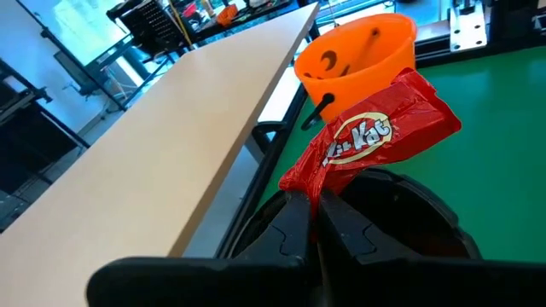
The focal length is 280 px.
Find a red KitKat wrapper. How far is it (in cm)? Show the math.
Position in the image: (393, 124)
Edges: (299, 190), (436, 96)
Apparent size = sqrt((436 - 299)^2 + (190 - 96)^2) = 166 px
Actual size: about 5.9 cm
Depth = focal length * actual size / apparent size = 280 * 5.9 / 166 = 10.0 cm
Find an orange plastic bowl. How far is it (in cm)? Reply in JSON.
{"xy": [350, 64], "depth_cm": 49.1}
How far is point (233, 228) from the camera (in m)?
0.418
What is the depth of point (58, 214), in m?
0.705
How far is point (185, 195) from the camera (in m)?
0.514
